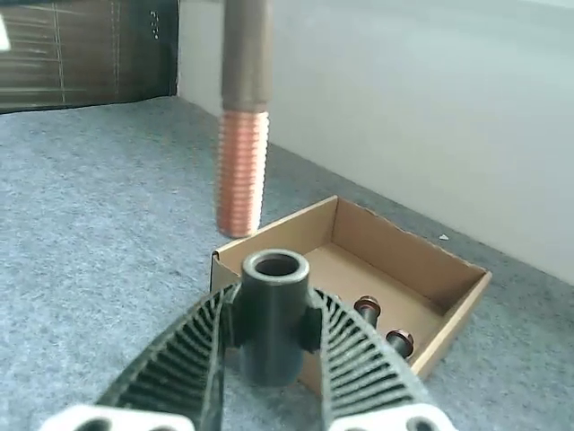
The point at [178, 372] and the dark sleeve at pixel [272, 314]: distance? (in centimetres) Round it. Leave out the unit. 3
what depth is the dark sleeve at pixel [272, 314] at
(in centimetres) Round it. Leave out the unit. 11
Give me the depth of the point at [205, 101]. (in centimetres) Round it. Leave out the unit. 71
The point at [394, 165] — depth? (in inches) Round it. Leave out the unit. 20
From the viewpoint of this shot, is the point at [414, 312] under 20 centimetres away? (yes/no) no
